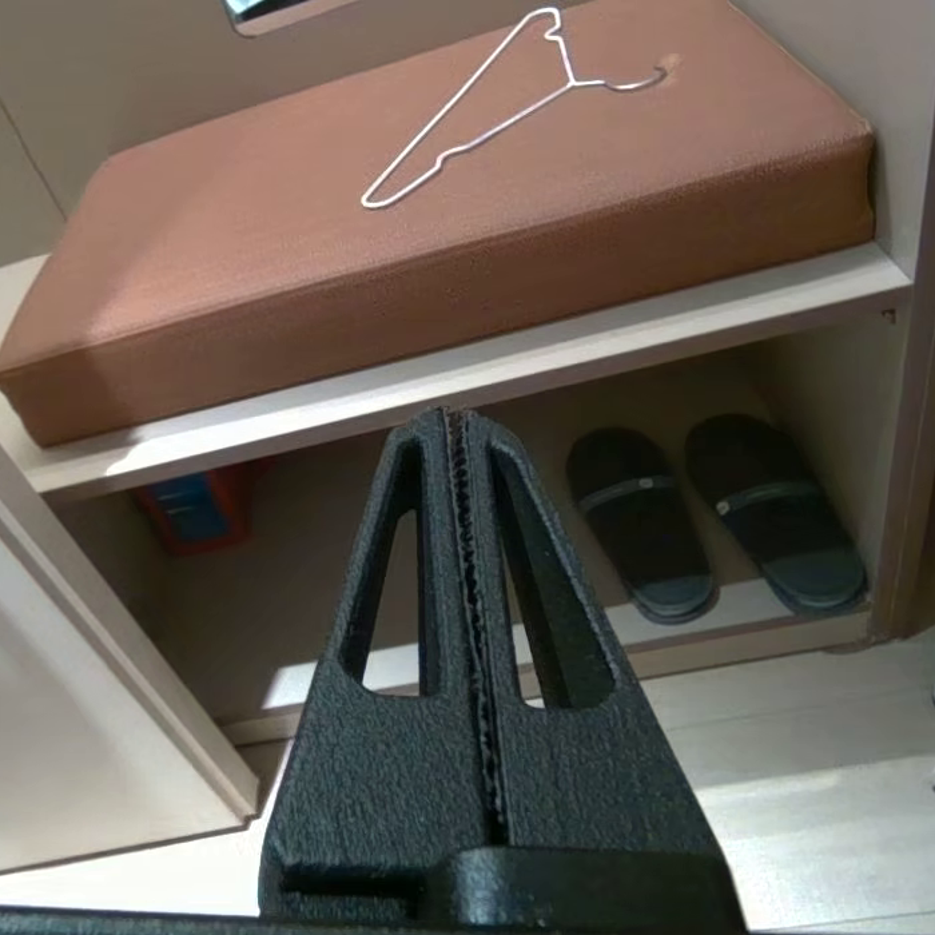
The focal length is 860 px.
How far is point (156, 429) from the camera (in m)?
0.71
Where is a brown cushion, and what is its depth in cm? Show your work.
Position in the image: (230, 289)
Opposite edges: (27, 297), (835, 95)
Apparent size = √((835 - 27)² + (297 - 95)²) = 833 px
Actual size ≈ 65.7 cm
Depth = focal length · actual size / apparent size = 860 · 65.7 / 833 = 67.8 cm
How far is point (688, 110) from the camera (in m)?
0.64
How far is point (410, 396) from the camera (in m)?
0.65
